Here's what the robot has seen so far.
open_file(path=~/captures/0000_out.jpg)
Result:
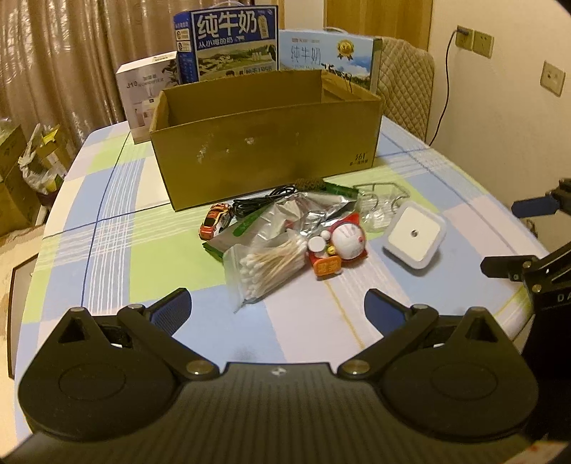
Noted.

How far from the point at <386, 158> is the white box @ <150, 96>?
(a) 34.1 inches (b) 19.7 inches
b

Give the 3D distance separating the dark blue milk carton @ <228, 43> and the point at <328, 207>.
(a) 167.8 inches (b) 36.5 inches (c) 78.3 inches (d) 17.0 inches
d

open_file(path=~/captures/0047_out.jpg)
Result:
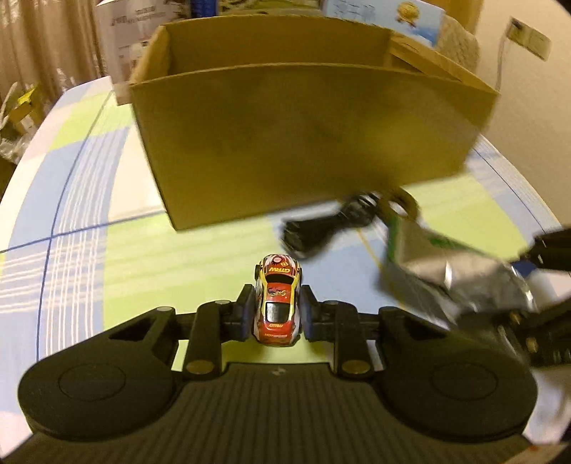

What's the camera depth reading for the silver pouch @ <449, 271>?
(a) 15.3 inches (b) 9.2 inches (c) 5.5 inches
c

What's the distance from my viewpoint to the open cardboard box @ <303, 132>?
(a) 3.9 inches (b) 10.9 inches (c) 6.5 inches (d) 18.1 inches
c

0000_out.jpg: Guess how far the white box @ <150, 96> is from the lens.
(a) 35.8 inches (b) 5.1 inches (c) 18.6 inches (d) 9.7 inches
c

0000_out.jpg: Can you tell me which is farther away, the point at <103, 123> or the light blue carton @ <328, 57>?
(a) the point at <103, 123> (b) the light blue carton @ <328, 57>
a

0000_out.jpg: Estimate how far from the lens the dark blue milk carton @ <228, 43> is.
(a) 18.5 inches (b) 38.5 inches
a

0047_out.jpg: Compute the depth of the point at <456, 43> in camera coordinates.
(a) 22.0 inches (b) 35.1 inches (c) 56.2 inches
a

